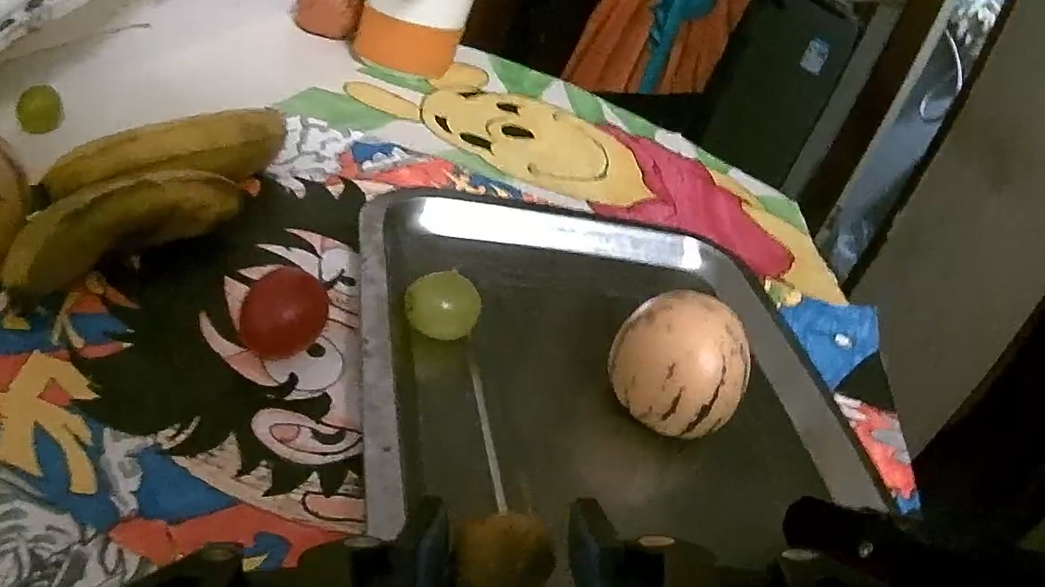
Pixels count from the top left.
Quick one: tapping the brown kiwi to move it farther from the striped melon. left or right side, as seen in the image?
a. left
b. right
b
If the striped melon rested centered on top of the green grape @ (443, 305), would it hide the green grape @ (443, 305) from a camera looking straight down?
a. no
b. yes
b
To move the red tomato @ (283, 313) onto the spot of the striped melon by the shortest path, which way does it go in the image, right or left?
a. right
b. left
a
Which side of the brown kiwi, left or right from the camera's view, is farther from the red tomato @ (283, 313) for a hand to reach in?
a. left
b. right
b
